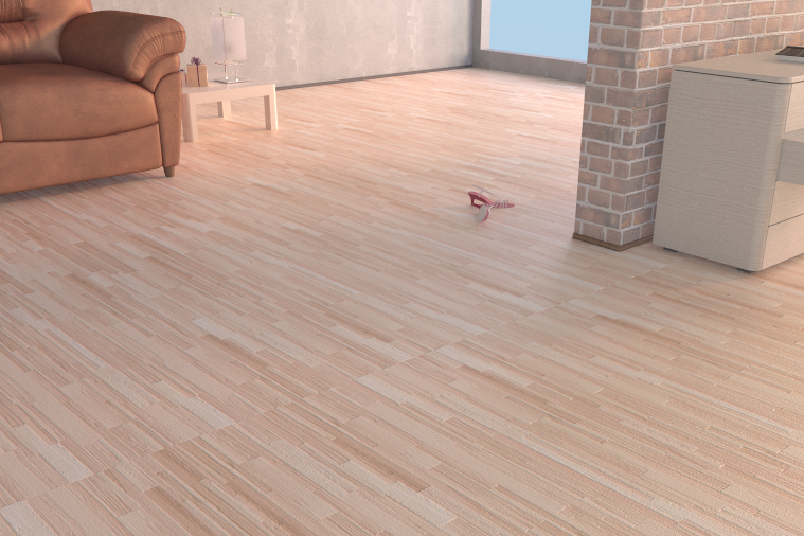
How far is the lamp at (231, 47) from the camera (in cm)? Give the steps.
Endpoints: (226, 12), (231, 84)
Actual span ≈ 38.4 cm
Span in pixels = √((231 − 226)² + (84 − 12)²) = 72 px
Focal length ≈ 940 px
Depth = focal length × actual span / span in pixels = 940 × 38.4 / 72 = 501.3 cm
